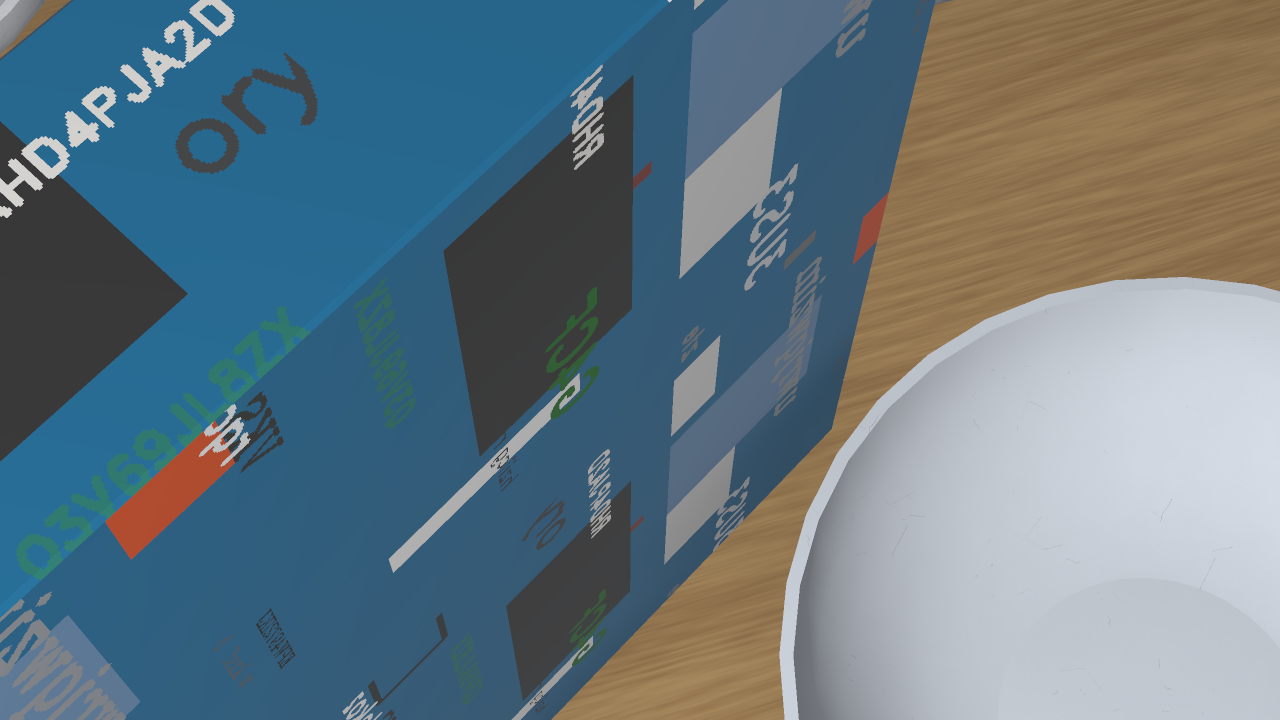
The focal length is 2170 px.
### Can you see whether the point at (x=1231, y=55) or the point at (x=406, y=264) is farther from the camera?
The point at (x=1231, y=55).

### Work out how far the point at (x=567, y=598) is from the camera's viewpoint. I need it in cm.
~44.9 centimeters.

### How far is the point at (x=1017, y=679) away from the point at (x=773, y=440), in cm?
~8.5 centimeters.

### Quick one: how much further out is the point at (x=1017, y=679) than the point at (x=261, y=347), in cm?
~26.6 centimeters.

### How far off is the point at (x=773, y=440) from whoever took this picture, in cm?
~50.3 centimeters.

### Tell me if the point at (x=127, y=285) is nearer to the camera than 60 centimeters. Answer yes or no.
Yes.

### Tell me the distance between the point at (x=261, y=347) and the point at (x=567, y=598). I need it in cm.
~20.3 centimeters.

